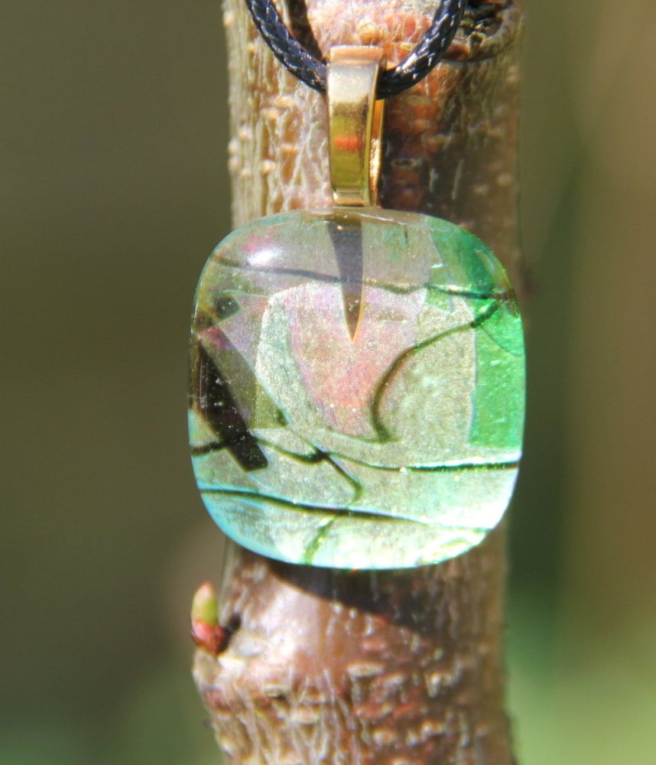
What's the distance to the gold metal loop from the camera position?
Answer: The distance between the camera and the gold metal loop comes out to 8cm.
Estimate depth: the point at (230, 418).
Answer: The z-distance from the camera to the point at (230, 418) is 9cm.
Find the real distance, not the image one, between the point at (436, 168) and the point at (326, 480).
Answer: The vector from the point at (436, 168) to the point at (326, 480) has a length of 2cm.
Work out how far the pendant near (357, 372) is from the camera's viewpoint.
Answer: The pendant near (357, 372) sits 8cm from the camera.
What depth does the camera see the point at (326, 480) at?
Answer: The point at (326, 480) has a depth from the camera of 9cm.
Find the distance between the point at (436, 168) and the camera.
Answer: From where the picture was taken, the point at (436, 168) is about 9cm away.
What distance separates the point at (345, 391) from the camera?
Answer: Along the camera's viewing axis, the point at (345, 391) is 9cm out.
